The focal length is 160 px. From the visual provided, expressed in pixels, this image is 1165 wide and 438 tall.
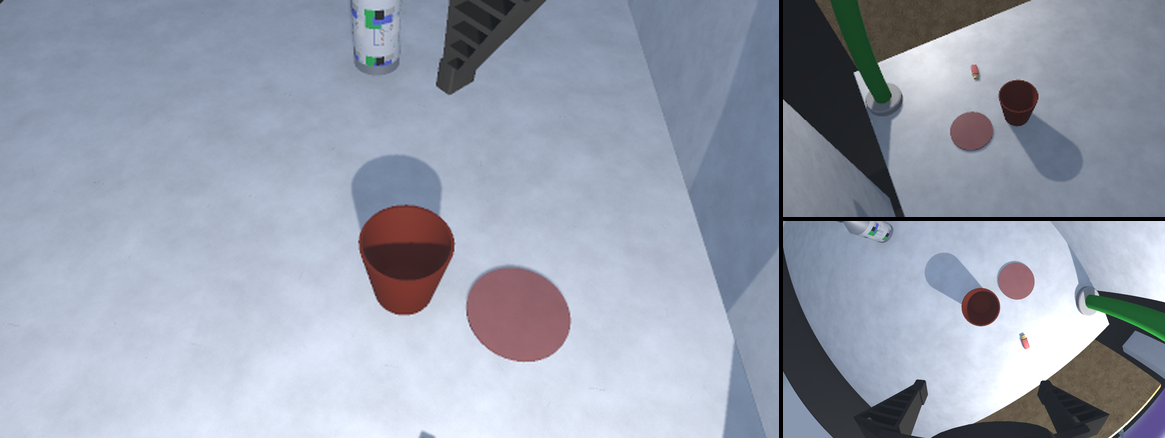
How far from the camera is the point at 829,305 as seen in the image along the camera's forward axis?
441 millimetres

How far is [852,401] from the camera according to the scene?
0.498 metres

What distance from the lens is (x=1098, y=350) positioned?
0.553 metres

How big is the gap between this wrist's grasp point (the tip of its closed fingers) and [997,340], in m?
0.319

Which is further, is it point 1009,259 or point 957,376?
point 957,376

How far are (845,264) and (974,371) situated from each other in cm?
59.7

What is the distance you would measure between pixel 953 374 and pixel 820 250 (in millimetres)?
776

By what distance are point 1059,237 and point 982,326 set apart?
349 millimetres

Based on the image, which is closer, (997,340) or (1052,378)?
(997,340)

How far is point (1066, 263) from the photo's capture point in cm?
36.5

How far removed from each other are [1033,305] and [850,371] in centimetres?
75.6

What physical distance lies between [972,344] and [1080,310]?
341 mm

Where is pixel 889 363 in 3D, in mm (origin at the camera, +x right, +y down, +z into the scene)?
(-298, 118, 485)

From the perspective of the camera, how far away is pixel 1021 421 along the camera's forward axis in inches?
23.33

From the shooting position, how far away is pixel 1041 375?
46.5 centimetres

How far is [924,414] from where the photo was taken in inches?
21.39

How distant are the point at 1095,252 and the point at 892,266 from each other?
75.9 centimetres

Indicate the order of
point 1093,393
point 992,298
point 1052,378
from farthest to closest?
point 1052,378 → point 1093,393 → point 992,298

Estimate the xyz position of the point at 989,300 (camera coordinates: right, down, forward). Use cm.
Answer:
(4.1, -7.7, 40.6)

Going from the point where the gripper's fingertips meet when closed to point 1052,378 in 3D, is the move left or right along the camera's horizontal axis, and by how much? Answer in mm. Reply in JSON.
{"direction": "right", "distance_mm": 375}

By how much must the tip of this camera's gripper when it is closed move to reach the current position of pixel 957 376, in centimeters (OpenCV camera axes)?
(-6.1, 9.8, 35.4)

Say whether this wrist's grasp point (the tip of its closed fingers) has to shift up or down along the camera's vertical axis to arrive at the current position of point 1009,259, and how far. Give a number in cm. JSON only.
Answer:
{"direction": "up", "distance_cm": 23.6}

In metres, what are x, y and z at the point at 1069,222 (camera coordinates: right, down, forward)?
(0.400, -0.445, 0.457)

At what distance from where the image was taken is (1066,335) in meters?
0.423

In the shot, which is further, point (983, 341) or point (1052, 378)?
point (1052, 378)

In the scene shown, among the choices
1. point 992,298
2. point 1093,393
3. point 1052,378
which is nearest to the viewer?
point 992,298

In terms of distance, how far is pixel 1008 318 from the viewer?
1.381 ft
